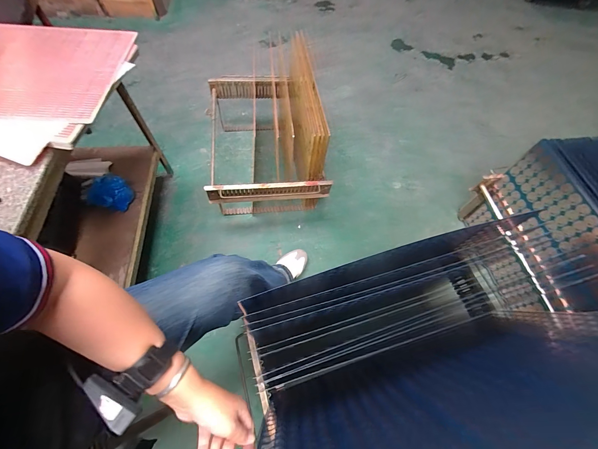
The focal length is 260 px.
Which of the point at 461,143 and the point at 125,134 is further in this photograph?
the point at 461,143

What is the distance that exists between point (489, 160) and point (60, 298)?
1.51 meters

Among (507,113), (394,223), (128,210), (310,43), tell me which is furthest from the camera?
(310,43)

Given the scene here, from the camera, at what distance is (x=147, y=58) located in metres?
1.31

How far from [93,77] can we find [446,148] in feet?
4.42

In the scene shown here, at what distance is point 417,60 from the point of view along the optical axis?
5.246 ft

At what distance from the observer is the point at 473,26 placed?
172.7 cm

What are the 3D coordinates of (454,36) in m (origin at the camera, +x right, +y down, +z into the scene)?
(1.002, -1.210, 1.696)

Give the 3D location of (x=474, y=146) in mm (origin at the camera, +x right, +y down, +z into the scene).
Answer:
(835, -369, 1252)

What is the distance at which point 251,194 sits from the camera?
0.86m

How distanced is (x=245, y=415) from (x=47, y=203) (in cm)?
49.8

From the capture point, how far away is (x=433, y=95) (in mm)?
1436

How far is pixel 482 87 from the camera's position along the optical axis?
1.46m

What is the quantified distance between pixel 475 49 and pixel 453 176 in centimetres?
111.3

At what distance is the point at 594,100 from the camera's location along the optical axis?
141.8cm

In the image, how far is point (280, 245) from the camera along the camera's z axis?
0.98 meters

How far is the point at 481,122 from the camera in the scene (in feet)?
4.34

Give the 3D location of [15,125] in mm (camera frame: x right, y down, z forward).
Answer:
(-521, -181, 482)

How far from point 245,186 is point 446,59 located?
1.59m

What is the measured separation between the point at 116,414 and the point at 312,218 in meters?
0.84

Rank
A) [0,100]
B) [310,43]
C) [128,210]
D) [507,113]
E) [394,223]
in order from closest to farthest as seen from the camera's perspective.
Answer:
[0,100] → [128,210] → [394,223] → [507,113] → [310,43]

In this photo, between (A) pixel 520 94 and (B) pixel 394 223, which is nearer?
(B) pixel 394 223
